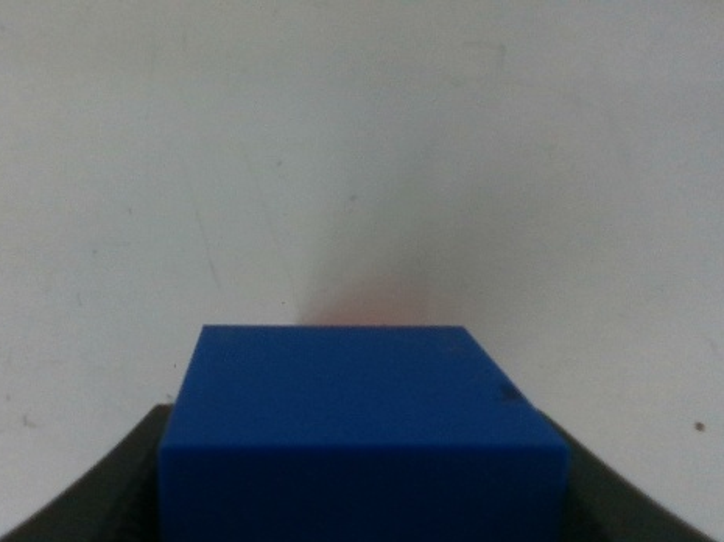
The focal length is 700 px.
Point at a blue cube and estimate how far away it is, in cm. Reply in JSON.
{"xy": [358, 446], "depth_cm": 10.7}
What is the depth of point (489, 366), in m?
0.15
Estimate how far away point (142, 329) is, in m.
0.25
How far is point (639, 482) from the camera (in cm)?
25.3
